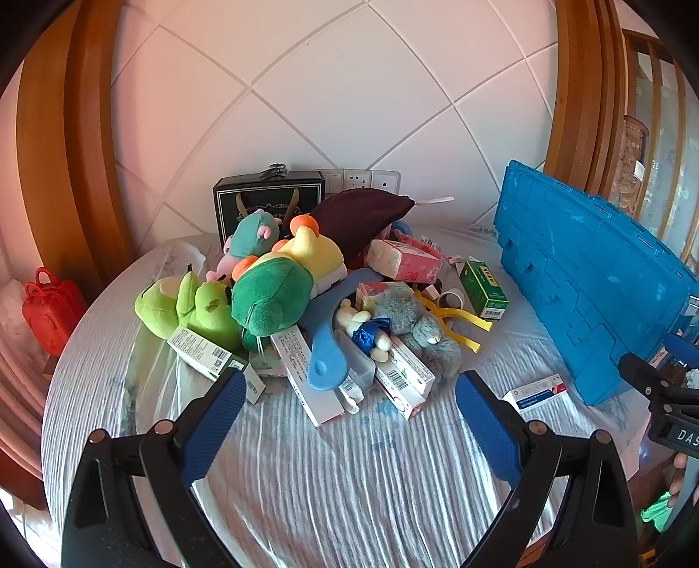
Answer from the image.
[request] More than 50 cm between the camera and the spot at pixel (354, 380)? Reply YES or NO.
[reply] NO
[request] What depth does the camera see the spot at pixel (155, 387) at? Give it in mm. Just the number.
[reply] 305
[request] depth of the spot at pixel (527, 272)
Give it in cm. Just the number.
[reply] 52.7
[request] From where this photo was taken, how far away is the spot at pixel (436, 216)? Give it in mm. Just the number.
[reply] 848
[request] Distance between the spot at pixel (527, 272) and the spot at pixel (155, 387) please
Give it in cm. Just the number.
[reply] 76.1
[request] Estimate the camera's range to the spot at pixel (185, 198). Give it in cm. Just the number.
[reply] 65.9
